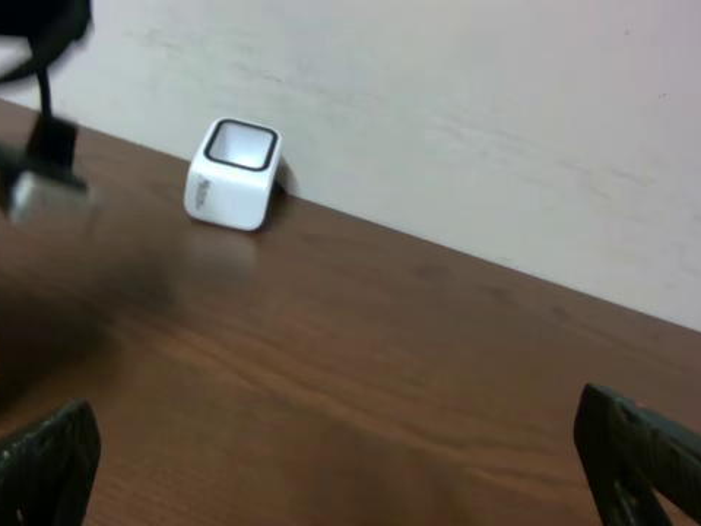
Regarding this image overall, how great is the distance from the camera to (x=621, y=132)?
0.532 meters

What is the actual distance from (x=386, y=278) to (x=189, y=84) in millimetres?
365

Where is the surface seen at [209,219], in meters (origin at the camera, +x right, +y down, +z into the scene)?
(-0.151, -0.046, 0.501)

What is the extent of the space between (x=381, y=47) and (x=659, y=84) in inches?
11.60

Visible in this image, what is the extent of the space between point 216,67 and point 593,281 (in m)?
0.544

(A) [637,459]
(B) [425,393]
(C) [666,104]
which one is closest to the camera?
(A) [637,459]

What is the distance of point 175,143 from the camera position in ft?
2.107

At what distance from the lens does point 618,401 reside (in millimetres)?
86

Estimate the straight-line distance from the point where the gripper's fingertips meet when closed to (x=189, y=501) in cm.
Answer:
19.2

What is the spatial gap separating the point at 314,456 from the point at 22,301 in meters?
0.239

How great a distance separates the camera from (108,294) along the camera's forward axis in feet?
1.196

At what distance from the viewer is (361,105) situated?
0.572m

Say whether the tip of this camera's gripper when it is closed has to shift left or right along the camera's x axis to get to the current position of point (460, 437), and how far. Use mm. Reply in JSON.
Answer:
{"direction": "right", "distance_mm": 82}

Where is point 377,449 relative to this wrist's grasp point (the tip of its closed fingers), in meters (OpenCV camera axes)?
(0.022, 0.085, 0.212)

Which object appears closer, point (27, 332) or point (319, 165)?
point (27, 332)

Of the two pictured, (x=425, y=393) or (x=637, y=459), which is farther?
(x=425, y=393)

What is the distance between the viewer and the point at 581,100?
1.723ft

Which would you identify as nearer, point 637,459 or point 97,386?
point 637,459

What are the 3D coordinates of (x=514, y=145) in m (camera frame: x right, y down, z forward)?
(0.190, -0.136, 0.558)

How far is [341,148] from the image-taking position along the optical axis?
0.599 m

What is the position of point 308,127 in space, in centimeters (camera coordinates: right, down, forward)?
(-5.3, -17.1, 59.6)

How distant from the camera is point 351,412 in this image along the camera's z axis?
32.8 cm

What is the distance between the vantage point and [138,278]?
391mm

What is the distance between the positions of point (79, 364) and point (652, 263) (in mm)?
613

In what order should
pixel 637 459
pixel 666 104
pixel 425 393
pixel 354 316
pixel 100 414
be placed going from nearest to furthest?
1. pixel 637 459
2. pixel 100 414
3. pixel 425 393
4. pixel 354 316
5. pixel 666 104

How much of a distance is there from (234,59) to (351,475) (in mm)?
501

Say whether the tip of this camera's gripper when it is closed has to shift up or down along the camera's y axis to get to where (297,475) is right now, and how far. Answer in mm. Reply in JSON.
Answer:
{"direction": "down", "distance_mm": 90}
